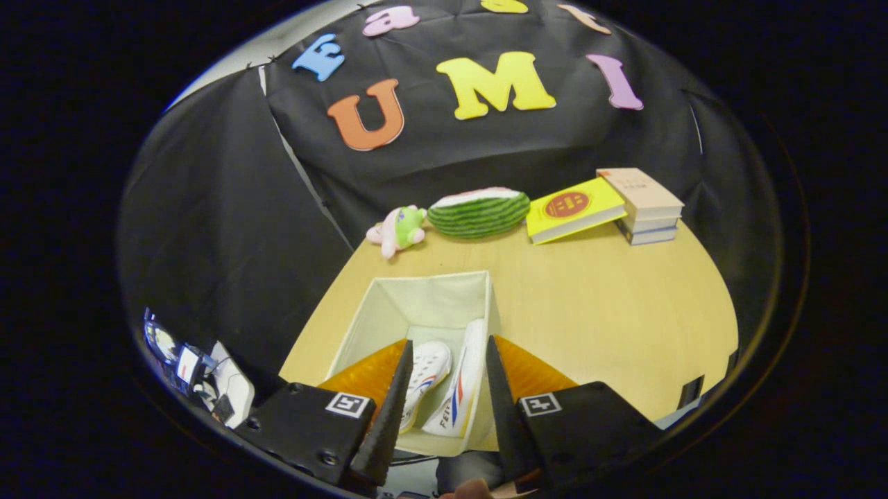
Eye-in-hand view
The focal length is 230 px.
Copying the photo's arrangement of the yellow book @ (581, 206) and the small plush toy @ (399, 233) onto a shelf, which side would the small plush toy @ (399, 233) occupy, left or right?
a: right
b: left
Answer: b
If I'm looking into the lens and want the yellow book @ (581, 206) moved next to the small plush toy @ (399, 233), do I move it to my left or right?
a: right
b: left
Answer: a
